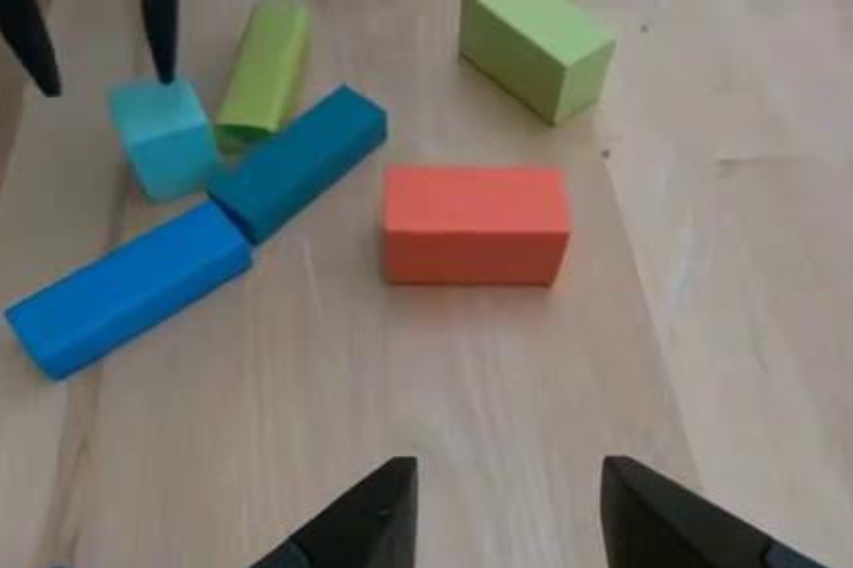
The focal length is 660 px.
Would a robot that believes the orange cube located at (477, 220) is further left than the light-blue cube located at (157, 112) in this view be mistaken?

yes

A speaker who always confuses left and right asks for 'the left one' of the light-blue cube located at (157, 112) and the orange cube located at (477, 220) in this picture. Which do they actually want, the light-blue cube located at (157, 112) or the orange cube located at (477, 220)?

the orange cube

